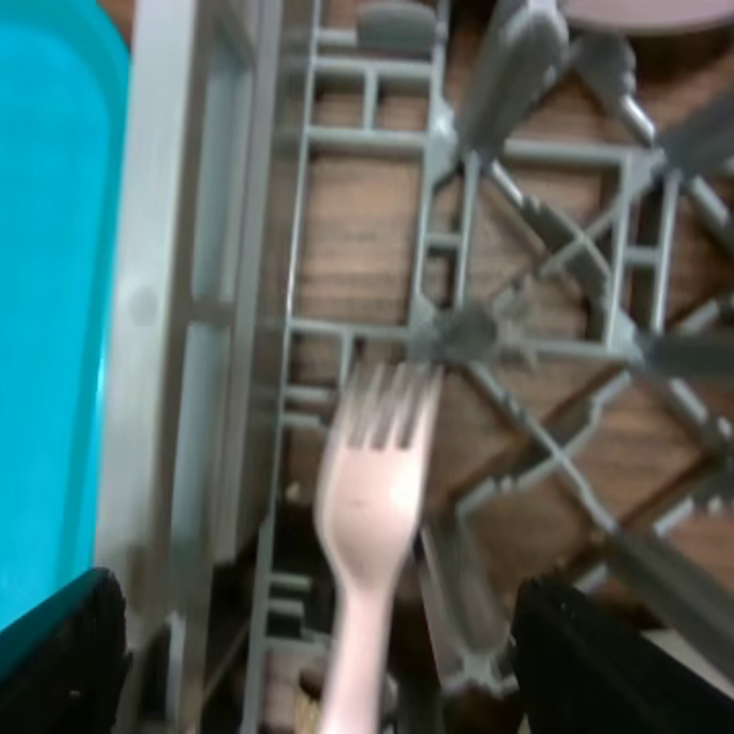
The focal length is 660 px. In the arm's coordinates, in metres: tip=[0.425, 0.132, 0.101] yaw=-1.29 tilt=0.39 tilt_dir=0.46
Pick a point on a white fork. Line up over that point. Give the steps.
White fork: at (365, 508)
Spot straight below the gripper: (334, 521)
Error right in the image ≈ 0.006 m
Error up in the image ≈ 0.002 m
Image right, in the arm's axes = (cos(yaw), sin(yaw)) = (cos(-1.29), sin(-1.29)) = (0.277, -0.961)
Image up, in the arm's axes = (-sin(yaw), cos(yaw)) = (0.961, 0.277)
Move = error right × image right + error up × image up = 0.006 × (0.277, -0.961) + 0.002 × (0.961, 0.277) = (0.004, -0.005) m
New position = tip + move = (0.425, 0.132) + (0.004, -0.005) = (0.429, 0.127) m
Distance to move = √(0.004² + (-0.005)²) = 0.006 m
Lined up already (within 0.02 m)? 0.006 < 0.02, so yes
